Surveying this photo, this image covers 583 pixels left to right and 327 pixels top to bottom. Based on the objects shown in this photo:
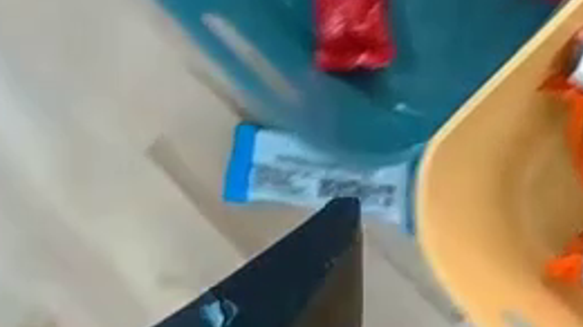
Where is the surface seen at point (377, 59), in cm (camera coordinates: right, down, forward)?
(3.4, -4.0, 27.9)

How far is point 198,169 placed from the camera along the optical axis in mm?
337

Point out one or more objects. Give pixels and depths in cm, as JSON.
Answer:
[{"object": "loose blue-and-white candy", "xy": [312, 180], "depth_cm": 29.7}, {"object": "yellow-orange bin", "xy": [516, 207], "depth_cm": 26.2}]

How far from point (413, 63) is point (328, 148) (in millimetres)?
84

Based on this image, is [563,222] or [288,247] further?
[563,222]

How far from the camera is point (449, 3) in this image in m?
0.28

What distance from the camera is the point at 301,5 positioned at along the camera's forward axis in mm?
306

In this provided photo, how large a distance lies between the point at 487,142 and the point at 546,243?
2.31 inches

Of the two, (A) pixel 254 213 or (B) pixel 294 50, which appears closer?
(B) pixel 294 50

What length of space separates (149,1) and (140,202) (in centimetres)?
9.2

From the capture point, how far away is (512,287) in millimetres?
229

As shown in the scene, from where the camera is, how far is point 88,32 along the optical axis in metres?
0.36

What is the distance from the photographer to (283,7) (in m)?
0.31

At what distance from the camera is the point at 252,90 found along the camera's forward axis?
232mm

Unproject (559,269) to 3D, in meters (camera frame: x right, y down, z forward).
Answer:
(0.092, 0.037, 0.241)

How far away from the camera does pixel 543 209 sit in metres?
0.26

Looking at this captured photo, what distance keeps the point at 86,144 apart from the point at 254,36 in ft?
0.42

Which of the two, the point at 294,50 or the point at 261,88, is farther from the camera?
the point at 294,50
